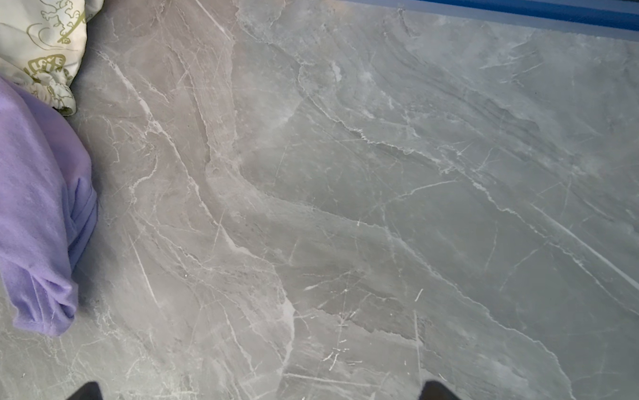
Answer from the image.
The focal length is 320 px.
The spot at 462,7 lies at roughly 42.6 cm from the camera.
The spot at 571,152 sits 33.8 cm from the camera.
Checking the spot at 86,260 against the spot at 124,148, the one with less depth is the spot at 86,260.
Behind the spot at 302,337, at a greater camera distance, sits the spot at 625,124, by 11.0 cm.
The distance from the camera to the spot at 182,297 is 24.4 cm.
Straight-line distance, the spot at 571,152 to the spot at 86,260: 44.3 cm.
